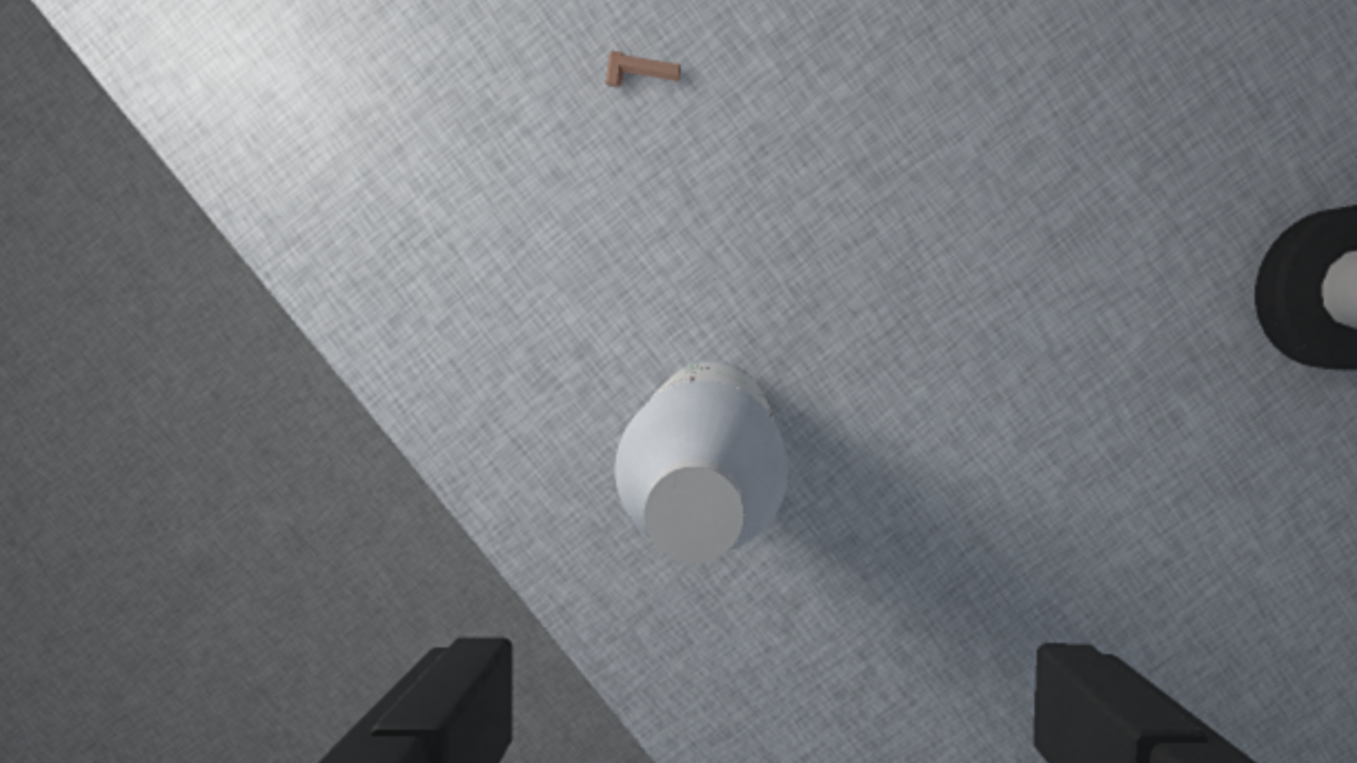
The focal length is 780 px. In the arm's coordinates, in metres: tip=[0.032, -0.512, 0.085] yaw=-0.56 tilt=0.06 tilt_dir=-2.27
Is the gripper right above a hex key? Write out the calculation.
Hex key: pixel (639, 67)
Spot straight below the gripper: (752, 503)
Offset right in the picture ≈ -0.061 m
Offset up in the picture ≈ 0.195 m
Picture right, in the arm's axes = (cos(yaw), sin(yaw)) = (cos(-0.56), sin(-0.56)) = (0.847, -0.531)
Picture up, in the arm's axes = (-sin(yaw), cos(yaw)) = (0.531, 0.847)
Move = offset right × picture right + offset up × picture up = -0.061 × (0.847, -0.531) + 0.195 × (0.531, 0.847) = (0.052, 0.198) m
Goal = tip + move = (0.032, -0.512) + (0.052, 0.198) = (0.084, -0.314) m
Length of the move = √(0.052² + 0.198²) = 0.205 m
Lined up (within 0.02 m)? 0.205 ≥ 0.02, so no
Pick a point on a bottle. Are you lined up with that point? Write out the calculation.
Bottle: pixel (699, 488)
Spot straight below the gripper: (752, 503)
Offset right in the picture ≈ -0.017 m
Offset up in the picture ≈ 0.013 m
Picture right, in the arm's axes = (cos(yaw), sin(yaw)) = (cos(-0.56), sin(-0.56)) = (0.847, -0.531)
Picture up, in the arm's axes = (-sin(yaw), cos(yaw)) = (0.531, 0.847)
Move = offset right × picture right + offset up × picture up = -0.017 × (0.847, -0.531) + 0.013 × (0.531, 0.847) = (-0.007, 0.020) m
Goal = tip + move = (0.032, -0.512) + (-0.007, 0.020) = (0.025, -0.492) m
Length of the move = √((-0.007)² + 0.020²) = 0.021 m
Lined up (within 0.02 m)? 0.021 ≥ 0.02, so no
